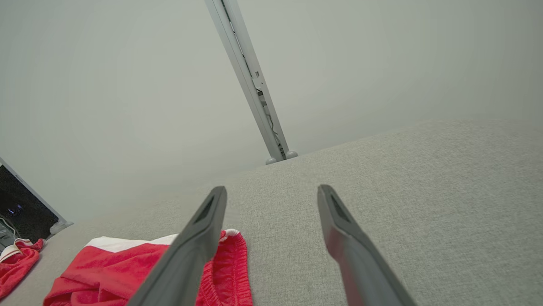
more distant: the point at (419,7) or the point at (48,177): the point at (48,177)
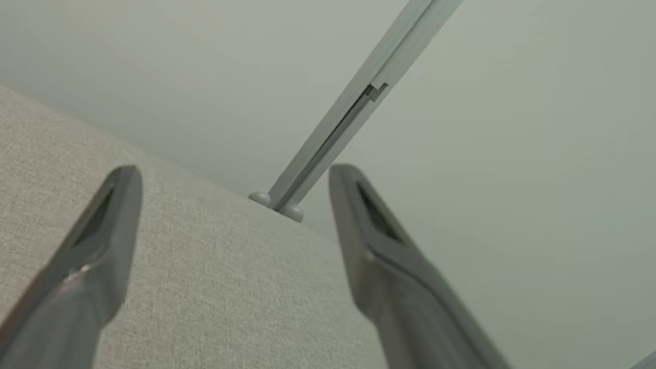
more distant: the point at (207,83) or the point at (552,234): the point at (552,234)
